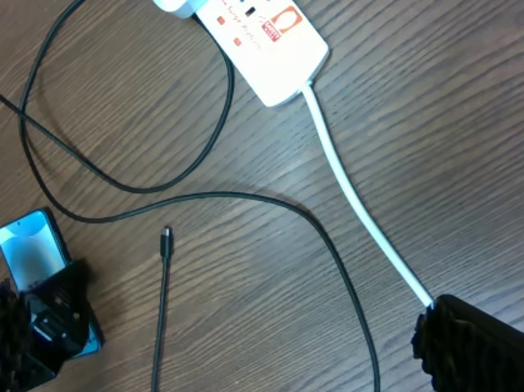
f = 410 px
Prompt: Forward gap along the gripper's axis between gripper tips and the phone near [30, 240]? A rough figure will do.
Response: about 28 cm

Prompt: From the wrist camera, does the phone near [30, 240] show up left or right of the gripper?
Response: left

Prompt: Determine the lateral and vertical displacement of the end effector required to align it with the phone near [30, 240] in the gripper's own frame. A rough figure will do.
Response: left 21 cm, down 17 cm

